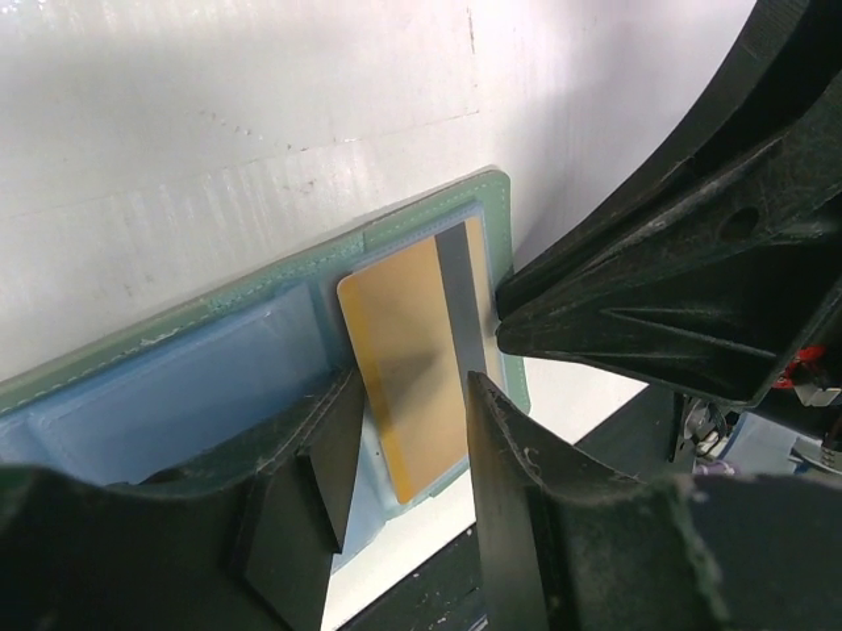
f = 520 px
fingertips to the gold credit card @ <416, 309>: 2 cm
